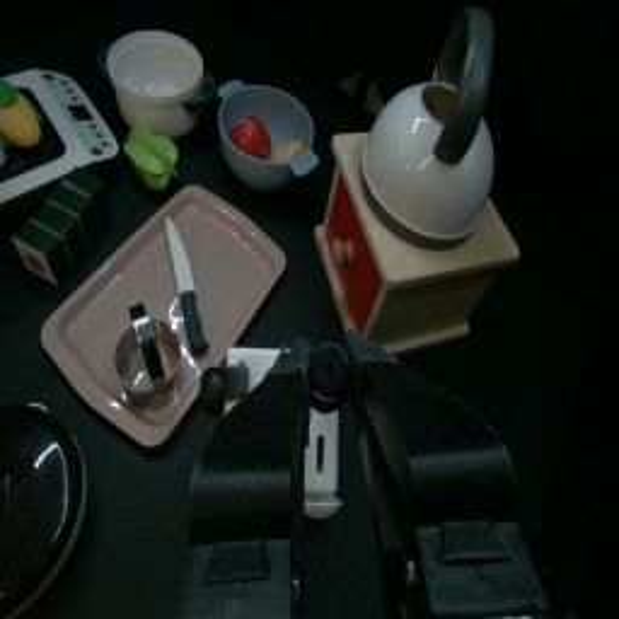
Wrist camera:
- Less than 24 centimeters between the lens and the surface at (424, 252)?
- Nope
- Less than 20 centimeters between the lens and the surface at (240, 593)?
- Yep
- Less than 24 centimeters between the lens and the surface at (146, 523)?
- Nope
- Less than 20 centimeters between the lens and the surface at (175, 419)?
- Nope
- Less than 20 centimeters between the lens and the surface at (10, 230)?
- Nope
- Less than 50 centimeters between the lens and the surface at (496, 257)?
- Yep
